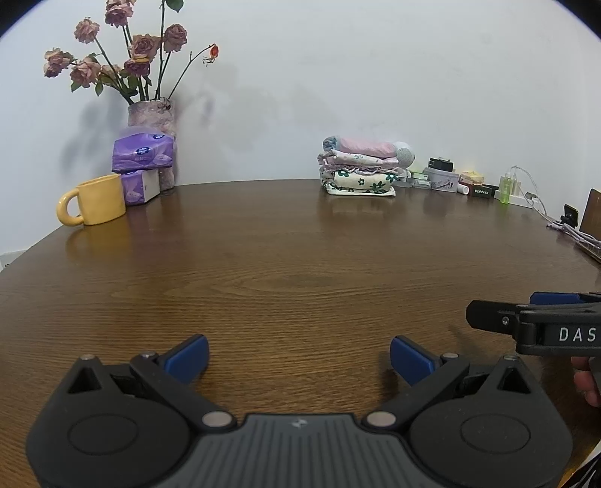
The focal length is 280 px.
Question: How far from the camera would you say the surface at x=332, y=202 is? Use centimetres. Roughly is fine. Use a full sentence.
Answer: The surface at x=332, y=202 appears at a camera distance of 50 centimeters.

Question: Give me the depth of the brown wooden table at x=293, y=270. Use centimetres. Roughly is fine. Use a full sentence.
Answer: From the viewpoint of this photo, the brown wooden table at x=293, y=270 is 26 centimeters away.

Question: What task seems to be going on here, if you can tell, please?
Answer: Unclear; the gripper is open and holding nothing

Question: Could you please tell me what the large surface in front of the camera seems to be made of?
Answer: It seems to be made of wood, or something with a wood-grain finish.

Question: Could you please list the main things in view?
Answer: Table, mug, vase of flowers, tissue packs, folded cloths, small boxes, cables, grippers

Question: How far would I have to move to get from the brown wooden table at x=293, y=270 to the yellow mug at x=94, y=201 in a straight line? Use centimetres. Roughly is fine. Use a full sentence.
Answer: Measured point to point, the brown wooden table at x=293, y=270 and the yellow mug at x=94, y=201 are 40 centimeters apart.

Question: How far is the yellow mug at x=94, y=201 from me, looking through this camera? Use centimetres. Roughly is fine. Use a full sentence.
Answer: The yellow mug at x=94, y=201 is at a depth of 38 centimeters.

